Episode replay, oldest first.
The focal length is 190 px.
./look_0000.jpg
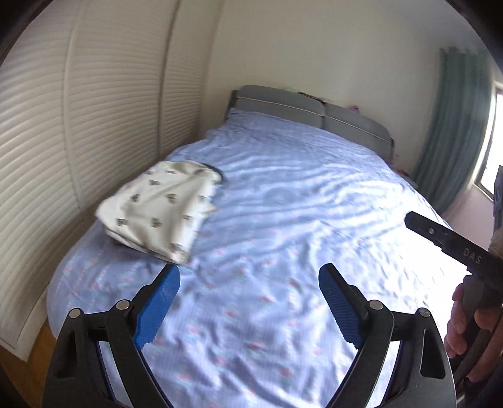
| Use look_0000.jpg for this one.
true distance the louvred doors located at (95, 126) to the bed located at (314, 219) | 1130 mm |
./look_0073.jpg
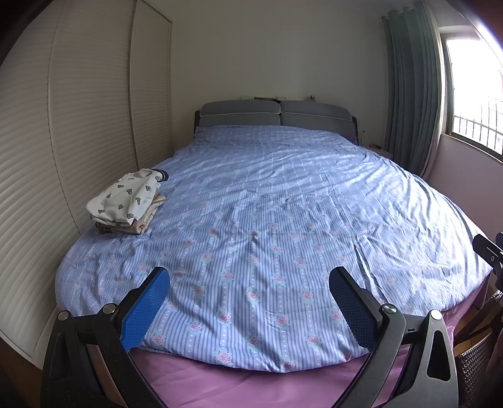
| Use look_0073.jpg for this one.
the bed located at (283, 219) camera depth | 528 mm |
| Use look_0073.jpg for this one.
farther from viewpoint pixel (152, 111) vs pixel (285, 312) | Pixel (152, 111) |
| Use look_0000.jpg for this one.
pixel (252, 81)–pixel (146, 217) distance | 2127 mm |
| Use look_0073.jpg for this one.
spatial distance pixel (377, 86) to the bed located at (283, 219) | 2723 mm |
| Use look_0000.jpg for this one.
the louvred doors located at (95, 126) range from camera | 703 mm |
